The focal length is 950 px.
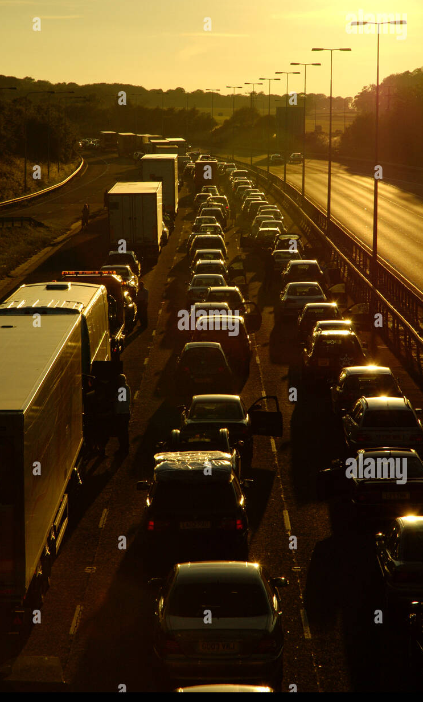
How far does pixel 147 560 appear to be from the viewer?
1306 centimetres

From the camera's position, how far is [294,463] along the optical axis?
62.7 feet

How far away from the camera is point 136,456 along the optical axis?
64.1ft

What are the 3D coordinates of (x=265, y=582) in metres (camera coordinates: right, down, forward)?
(0.57, 2.47, 10.13)

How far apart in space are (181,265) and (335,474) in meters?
35.0

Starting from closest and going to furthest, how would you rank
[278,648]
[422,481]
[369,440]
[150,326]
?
[278,648]
[422,481]
[369,440]
[150,326]

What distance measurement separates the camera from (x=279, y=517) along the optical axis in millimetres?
15967

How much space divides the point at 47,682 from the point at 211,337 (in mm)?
19019

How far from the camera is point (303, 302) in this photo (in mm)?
34411

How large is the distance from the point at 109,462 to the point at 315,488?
14.3 feet

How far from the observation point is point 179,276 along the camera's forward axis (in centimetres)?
4679

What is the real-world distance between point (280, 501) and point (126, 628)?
554cm

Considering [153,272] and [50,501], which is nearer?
[50,501]

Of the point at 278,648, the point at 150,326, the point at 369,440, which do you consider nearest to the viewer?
the point at 278,648

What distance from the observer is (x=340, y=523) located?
51.9ft

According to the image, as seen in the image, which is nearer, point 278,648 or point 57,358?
point 278,648

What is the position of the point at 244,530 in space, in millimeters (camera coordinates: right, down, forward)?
(449, 2441, 12878)

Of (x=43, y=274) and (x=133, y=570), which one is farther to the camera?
(x=43, y=274)

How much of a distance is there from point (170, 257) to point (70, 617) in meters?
41.9

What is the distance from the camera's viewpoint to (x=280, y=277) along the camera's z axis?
148ft

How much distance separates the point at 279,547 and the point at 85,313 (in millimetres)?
7963

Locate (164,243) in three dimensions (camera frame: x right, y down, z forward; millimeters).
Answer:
(-2807, -6455, 56906)

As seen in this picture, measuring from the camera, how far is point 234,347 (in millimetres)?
26830
